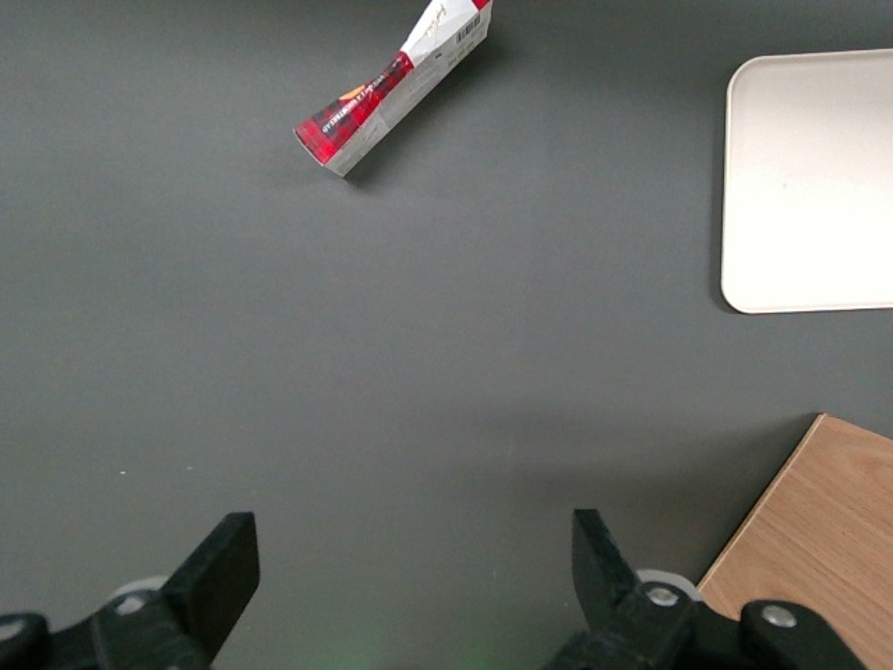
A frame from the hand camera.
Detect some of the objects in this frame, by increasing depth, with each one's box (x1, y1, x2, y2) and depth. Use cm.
- red and white box: [294, 0, 493, 177]; 48.4 cm
- white tray: [721, 49, 893, 313]; 57.9 cm

